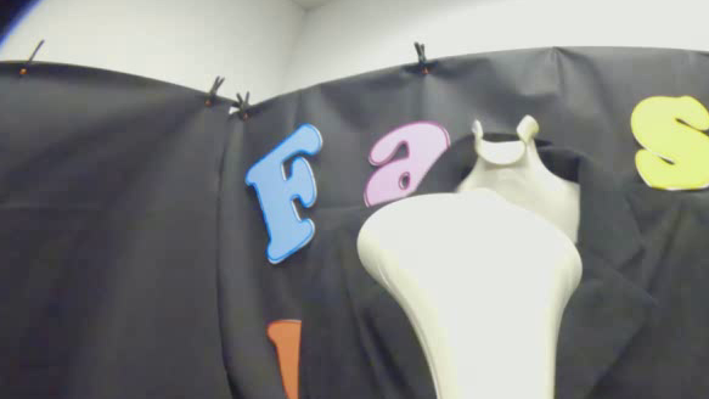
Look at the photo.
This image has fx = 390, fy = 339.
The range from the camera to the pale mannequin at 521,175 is 26.4 centimetres.
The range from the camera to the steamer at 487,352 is 9.9 centimetres.
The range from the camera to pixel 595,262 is 20.9 centimetres.
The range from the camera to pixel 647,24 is 63.8 centimetres.
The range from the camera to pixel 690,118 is 49.1 centimetres.
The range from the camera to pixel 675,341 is 17.9 centimetres.
